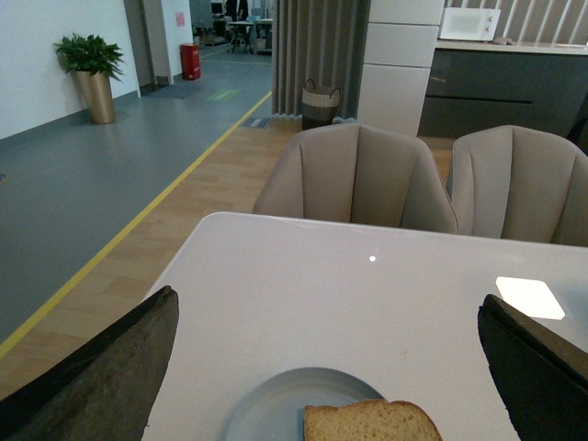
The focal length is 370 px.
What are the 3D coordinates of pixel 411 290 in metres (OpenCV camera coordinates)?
(0.208, 0.114, 0.644)

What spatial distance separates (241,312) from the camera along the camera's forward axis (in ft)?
1.927

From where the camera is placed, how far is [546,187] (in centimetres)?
91.4

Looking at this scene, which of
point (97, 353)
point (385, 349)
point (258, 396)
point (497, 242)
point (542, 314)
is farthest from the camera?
point (497, 242)

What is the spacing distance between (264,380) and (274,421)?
6.0cm

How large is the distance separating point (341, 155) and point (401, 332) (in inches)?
18.55

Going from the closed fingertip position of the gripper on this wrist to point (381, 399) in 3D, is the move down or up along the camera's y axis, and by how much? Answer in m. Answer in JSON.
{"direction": "down", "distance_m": 0.175}

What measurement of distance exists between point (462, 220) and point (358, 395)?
1.885ft

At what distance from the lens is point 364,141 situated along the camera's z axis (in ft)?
2.860

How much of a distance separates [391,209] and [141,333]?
0.869 m

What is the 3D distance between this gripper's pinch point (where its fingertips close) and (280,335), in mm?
467

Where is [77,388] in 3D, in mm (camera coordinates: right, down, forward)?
(-37, 28, 63)

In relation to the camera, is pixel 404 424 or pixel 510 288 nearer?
pixel 404 424

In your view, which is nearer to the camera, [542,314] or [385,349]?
[385,349]

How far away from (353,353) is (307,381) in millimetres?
88

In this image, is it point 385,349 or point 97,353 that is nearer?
point 97,353

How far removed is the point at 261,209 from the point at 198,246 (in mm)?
211

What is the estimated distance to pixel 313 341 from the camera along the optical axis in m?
0.535

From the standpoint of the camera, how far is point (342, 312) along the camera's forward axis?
0.591 m

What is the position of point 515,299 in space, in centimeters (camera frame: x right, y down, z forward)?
(38.5, 12.8, 62.9)

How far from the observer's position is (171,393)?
45.6 cm

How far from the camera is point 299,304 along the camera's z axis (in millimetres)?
607

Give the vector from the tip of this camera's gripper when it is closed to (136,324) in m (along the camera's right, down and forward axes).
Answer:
(-0.043, 0.000, -0.021)

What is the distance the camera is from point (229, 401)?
447 millimetres

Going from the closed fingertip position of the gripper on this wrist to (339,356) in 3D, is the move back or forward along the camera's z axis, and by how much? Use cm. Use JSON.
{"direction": "forward", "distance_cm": 40.8}

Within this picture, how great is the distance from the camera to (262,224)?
851 millimetres

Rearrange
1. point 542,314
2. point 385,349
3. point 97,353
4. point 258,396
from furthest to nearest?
point 542,314 → point 385,349 → point 258,396 → point 97,353
